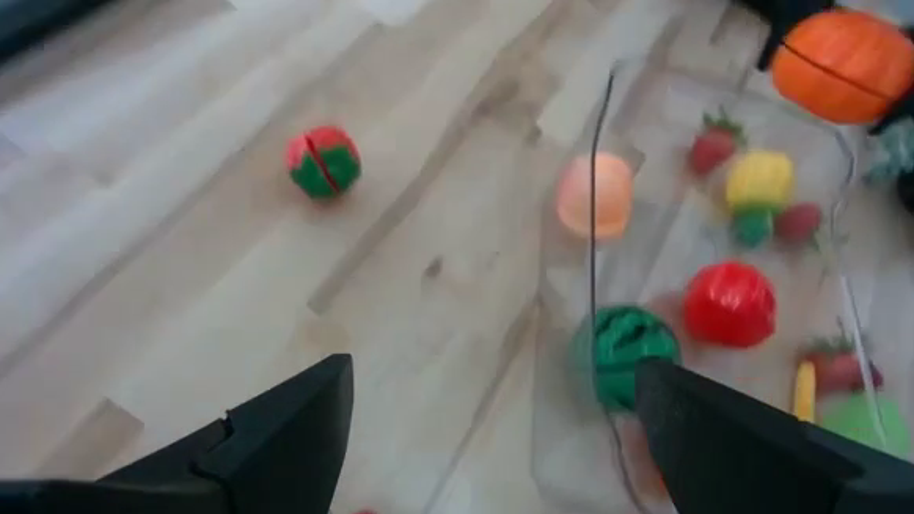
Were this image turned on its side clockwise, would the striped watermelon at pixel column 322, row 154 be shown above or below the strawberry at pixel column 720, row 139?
above
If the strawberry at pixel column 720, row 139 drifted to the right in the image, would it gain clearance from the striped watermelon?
yes
